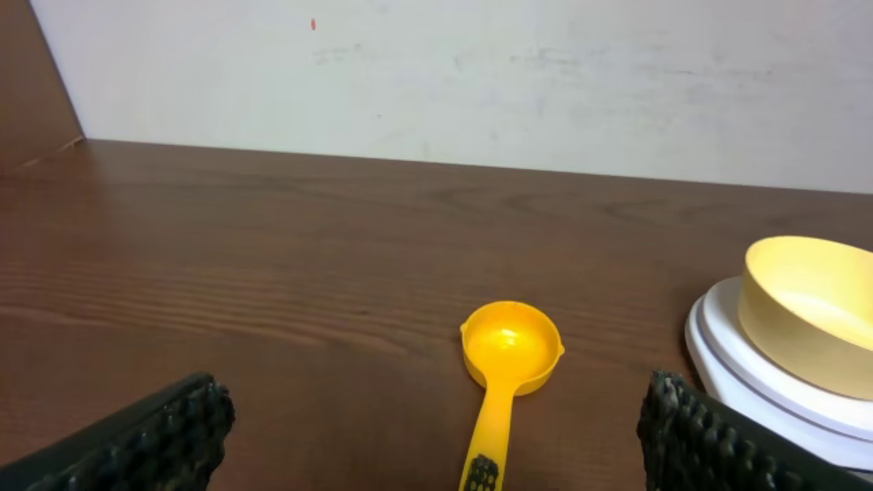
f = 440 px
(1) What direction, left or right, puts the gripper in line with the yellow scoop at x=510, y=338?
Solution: right
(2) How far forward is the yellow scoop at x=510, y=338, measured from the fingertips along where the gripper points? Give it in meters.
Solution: about 0.184 meters
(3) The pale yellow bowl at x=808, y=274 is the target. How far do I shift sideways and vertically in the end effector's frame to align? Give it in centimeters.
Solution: right: 26.3 centimeters and down: 8.4 centimeters
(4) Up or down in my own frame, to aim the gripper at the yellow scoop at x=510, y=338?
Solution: down
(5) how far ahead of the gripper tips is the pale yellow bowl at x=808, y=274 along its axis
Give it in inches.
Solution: about 7.9 inches
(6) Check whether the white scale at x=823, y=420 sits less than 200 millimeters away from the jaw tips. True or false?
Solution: false
